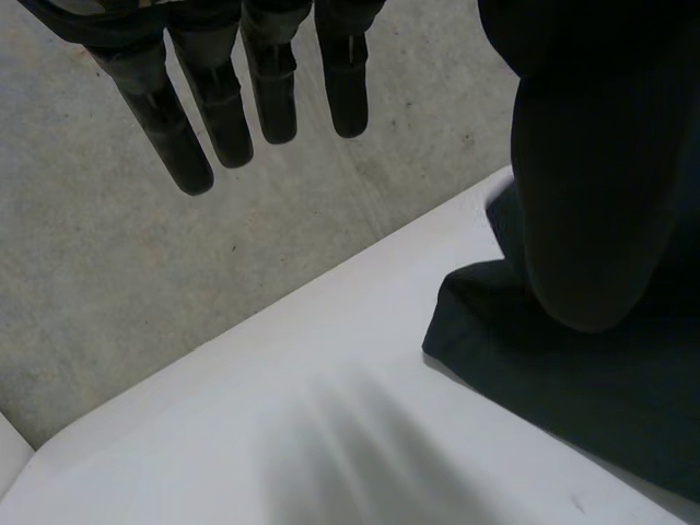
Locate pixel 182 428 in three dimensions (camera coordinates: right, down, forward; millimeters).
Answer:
(-177, 170, 449)

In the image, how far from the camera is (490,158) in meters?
0.73

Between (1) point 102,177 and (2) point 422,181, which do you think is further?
(2) point 422,181

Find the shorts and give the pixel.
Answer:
(569, 384)

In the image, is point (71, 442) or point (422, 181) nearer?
point (71, 442)

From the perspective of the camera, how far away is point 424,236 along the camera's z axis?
24.19 inches

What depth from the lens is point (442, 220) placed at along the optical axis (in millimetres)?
641

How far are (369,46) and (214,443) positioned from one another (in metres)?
0.57

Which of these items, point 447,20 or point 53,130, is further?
point 447,20

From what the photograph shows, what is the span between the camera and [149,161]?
0.57 metres

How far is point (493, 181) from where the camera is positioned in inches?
27.57

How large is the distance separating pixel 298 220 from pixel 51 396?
1.337ft

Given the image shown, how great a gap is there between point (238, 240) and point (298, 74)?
9.93 inches

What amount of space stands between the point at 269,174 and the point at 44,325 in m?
0.36

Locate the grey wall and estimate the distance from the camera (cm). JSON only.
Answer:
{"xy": [98, 283], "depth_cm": 56.6}

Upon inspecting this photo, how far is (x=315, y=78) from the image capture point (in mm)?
622

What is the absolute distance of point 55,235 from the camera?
0.54 metres

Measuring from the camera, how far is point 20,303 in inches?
21.24

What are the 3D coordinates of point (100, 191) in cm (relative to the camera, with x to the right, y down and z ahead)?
(-32.5, -9.6, 55.2)
